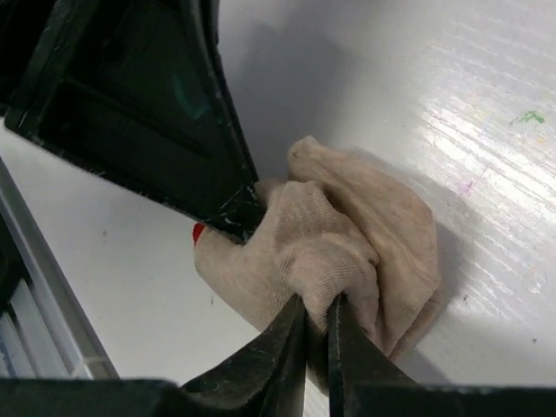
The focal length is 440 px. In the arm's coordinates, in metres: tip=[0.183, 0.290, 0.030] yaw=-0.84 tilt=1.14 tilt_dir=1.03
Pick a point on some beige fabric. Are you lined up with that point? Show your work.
Beige fabric: at (342, 230)
Spot straight below the gripper: (355, 308)
Error right in the picture ≈ 0.008 m (measured in the arm's xy plane; from this camera angle, the point appears left of the landing spot)
Error up in the picture ≈ 0.025 m
Picture right, in the arm's axes = (cos(yaw), sin(yaw)) = (cos(-0.84), sin(-0.84)) = (0.667, -0.745)
Picture up, in the arm's axes = (-sin(yaw), cos(yaw)) = (0.745, 0.667)
Move = error right × picture right + error up × picture up = 0.008 × (0.667, -0.745) + 0.025 × (0.745, 0.667) = (0.024, 0.011) m
New position = tip + move = (0.183, 0.290) + (0.024, 0.011) = (0.207, 0.301) m
Distance to move = √(0.024² + 0.011²) = 0.026 m
Lined up (within 0.02 m)? 0.026 ≥ 0.02, so no
